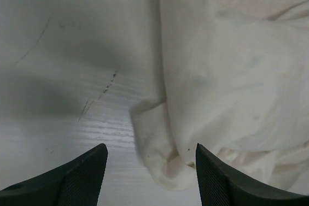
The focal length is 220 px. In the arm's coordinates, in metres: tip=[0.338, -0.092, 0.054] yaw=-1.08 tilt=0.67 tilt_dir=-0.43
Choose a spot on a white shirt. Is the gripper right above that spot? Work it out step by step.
White shirt: at (246, 89)
Going straight down, the gripper lands at: (125, 123)
Gap right in the image ≈ 0.140 m
Gap up in the image ≈ 0.008 m
Image right, in the arm's axes = (cos(yaw), sin(yaw)) = (cos(-1.08), sin(-1.08)) = (0.471, -0.882)
Image up, in the arm's axes = (-sin(yaw), cos(yaw)) = (0.882, 0.471)
Move = gap right × image right + gap up × image up = 0.140 × (0.471, -0.882) + 0.008 × (0.882, 0.471) = (0.073, -0.120) m
New position = tip + move = (0.338, -0.092) + (0.073, -0.120) = (0.411, -0.212) m
Distance to move = √(0.073² + (-0.120)²) = 0.140 m
Lined up (within 0.02 m)? 0.140 ≥ 0.02, so no
